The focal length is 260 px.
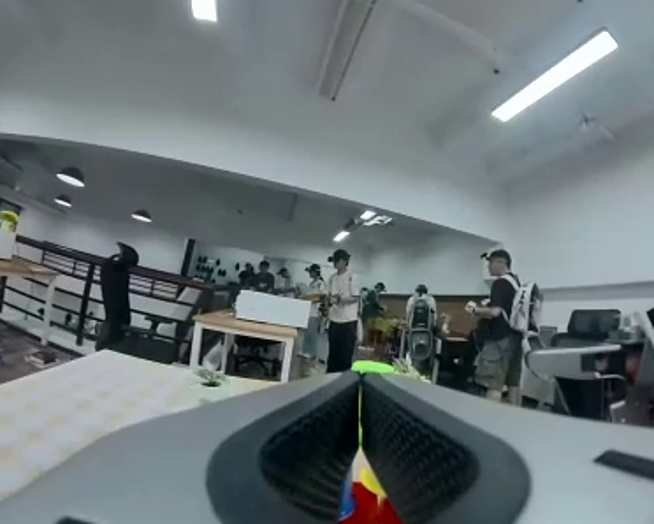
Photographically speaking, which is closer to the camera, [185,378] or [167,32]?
[185,378]

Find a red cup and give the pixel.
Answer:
[366,514]

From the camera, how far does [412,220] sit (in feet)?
10.23

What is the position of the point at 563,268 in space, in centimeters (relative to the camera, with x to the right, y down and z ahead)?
(273.5, 10.8, 241.1)

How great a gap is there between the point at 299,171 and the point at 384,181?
987 millimetres

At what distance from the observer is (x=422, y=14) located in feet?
5.09

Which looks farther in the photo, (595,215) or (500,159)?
(500,159)

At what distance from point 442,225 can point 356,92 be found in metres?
1.97

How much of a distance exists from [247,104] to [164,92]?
1008 millimetres

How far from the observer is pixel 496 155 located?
10.349 ft

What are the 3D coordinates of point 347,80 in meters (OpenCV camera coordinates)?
(0.196, -2.111, 2.688)

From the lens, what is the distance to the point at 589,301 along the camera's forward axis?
2.09 m

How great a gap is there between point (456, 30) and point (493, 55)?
49.5cm

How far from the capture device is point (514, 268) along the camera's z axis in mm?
3117

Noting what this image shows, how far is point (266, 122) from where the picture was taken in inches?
108.49

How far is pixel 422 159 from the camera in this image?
3.14 m

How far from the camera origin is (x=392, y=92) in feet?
8.96

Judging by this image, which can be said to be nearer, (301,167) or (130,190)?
(301,167)
